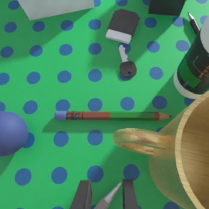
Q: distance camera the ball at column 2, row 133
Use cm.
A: 18.6 cm.
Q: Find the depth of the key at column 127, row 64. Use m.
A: 0.240 m.
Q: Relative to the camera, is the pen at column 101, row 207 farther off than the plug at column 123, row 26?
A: No.
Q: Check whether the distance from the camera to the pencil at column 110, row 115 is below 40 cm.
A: Yes.
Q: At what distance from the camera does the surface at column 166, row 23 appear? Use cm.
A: 25.7 cm.
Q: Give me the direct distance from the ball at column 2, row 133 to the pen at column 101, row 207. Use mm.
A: 110 mm.
